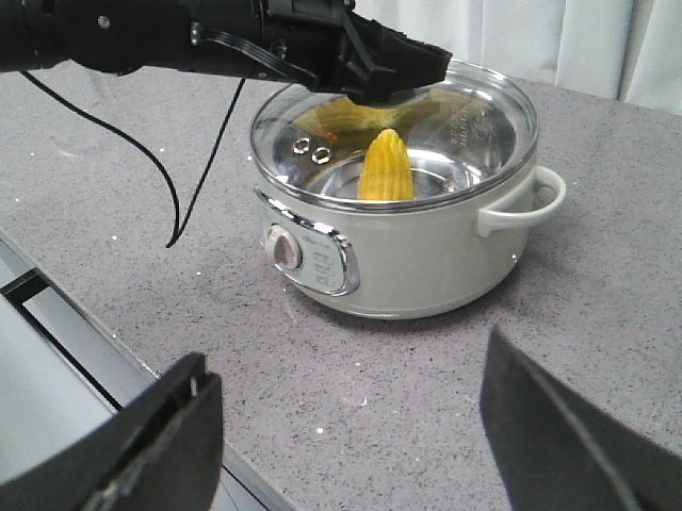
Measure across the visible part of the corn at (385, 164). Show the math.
Actual span ≈ 4.1 cm
Opposite edges: (364, 164), (409, 164)
Span in pixels = 409 - 364 = 45 px
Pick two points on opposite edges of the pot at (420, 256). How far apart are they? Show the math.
Actual span ≈ 22.5 cm
Opposite edges: (261, 215), (553, 171)
Span in pixels = √((553 - 261)² + (215 - 171)²) = 295 px
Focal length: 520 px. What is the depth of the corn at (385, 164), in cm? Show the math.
Depth = focal length · actual span / span in pixels = 520 · 4.1 / 45 = 47.4 cm
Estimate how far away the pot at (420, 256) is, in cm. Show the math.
Depth = focal length · actual span / span in pixels = 520 · 22.5 / 295 = 39.7 cm
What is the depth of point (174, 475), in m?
0.090
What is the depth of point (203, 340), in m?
0.464
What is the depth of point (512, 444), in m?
0.098
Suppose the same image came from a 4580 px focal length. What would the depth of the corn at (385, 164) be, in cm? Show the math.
Depth = focal length · actual span / span in pixels = 4580 · 4.1 / 45 = 417.3 cm
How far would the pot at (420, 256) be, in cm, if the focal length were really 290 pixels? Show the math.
Depth = focal length · actual span / span in pixels = 290 · 22.5 / 295 = 22.1 cm
